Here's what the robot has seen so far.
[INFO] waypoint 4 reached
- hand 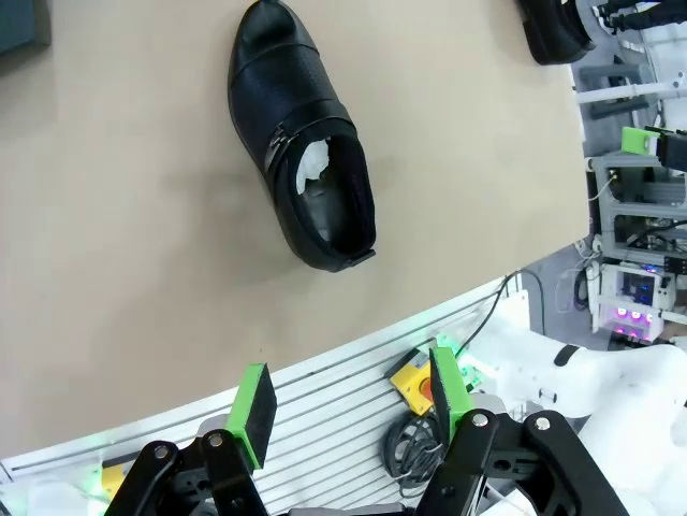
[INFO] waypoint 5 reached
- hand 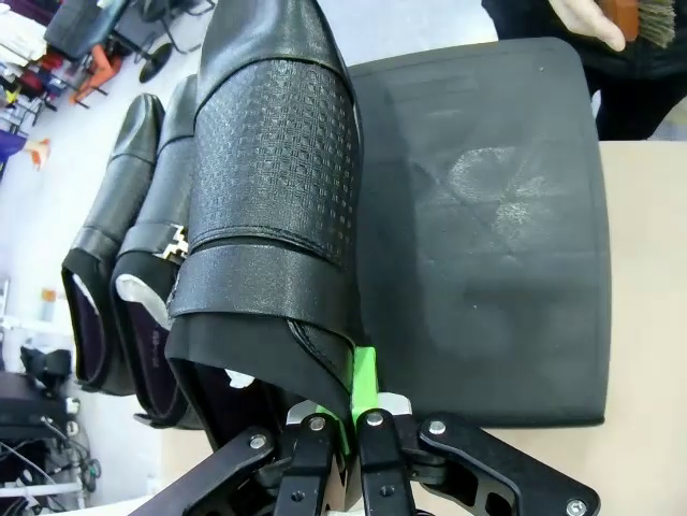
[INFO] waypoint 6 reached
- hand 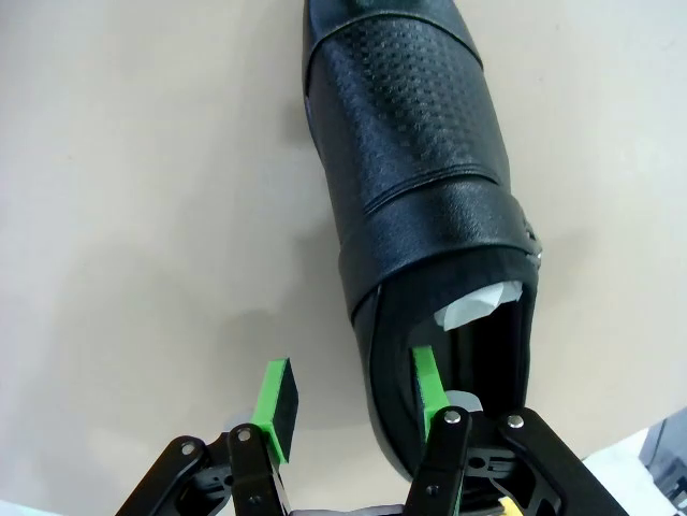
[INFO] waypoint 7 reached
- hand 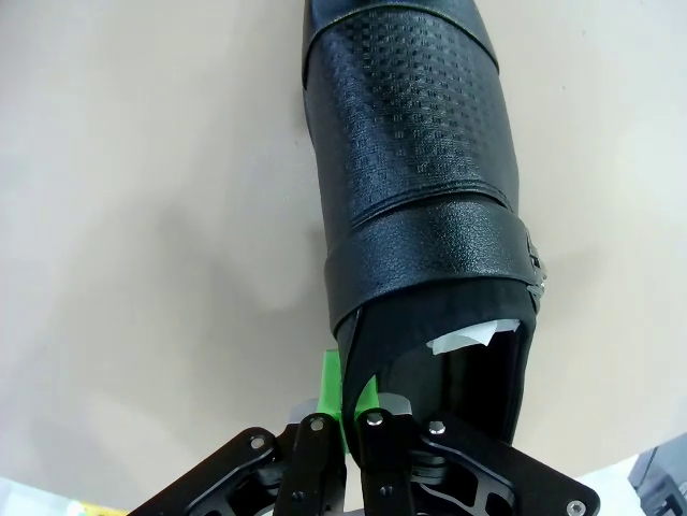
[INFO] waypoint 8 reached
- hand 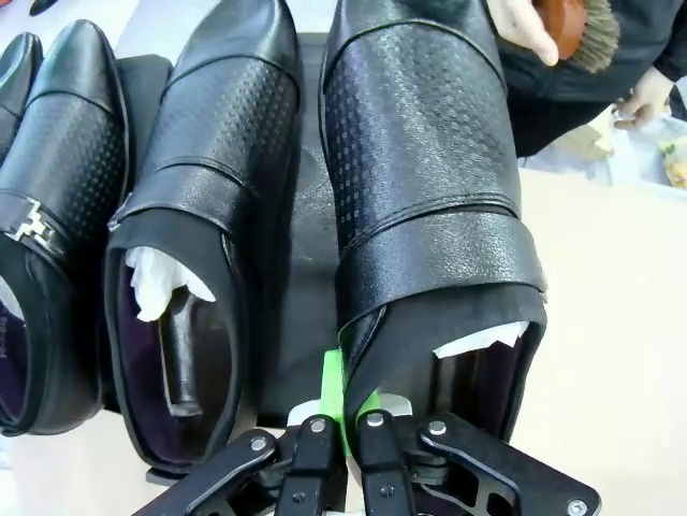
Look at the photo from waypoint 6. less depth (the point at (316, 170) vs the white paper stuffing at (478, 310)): the white paper stuffing at (478, 310)
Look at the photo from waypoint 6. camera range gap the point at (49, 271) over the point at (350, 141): 5 centimetres
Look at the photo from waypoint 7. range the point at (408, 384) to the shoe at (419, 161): 8 centimetres
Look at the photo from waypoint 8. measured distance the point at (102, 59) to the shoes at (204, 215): 16 centimetres
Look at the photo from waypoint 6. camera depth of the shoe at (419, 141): 12 centimetres
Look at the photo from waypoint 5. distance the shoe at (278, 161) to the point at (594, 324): 20 centimetres
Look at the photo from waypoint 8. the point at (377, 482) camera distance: 7 centimetres
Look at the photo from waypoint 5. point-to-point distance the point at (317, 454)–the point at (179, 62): 271 centimetres
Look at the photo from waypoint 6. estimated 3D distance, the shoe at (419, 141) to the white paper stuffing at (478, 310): 6 centimetres
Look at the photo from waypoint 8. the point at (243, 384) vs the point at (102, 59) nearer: the point at (243, 384)
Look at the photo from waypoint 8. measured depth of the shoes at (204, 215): 15 centimetres
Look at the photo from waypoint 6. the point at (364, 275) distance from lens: 12 centimetres
